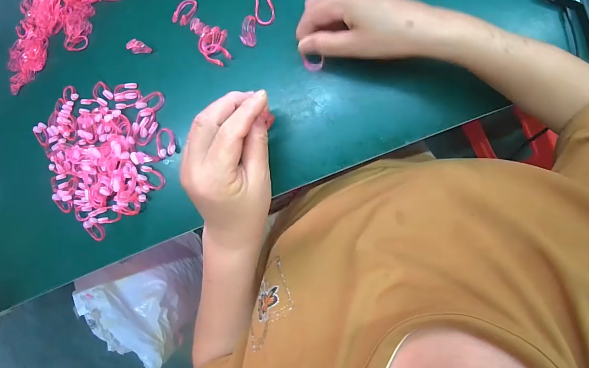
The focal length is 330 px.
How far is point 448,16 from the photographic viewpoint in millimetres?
240

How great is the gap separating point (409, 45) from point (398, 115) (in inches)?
4.18

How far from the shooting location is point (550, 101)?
0.23m

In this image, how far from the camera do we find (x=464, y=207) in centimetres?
22.1

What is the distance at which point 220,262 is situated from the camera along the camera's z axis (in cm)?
30.2

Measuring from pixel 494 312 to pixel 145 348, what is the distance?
0.82 meters

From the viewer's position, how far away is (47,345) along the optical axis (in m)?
1.49

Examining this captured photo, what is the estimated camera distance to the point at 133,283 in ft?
2.64

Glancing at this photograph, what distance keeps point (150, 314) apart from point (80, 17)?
2.390ft

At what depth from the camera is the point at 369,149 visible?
0.35m

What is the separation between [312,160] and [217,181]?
139 mm

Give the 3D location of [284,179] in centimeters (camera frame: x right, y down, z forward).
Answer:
(-1.1, -0.5, 37.0)

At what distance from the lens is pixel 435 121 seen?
0.35 m

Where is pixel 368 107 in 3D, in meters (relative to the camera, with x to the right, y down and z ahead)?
(0.081, -0.084, 0.345)

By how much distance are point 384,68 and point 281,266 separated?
0.24 metres

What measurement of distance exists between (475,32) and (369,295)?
23.7cm

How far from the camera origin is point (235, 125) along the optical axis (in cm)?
24.3

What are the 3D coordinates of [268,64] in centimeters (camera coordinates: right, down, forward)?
(-2.7, -13.4, 34.7)
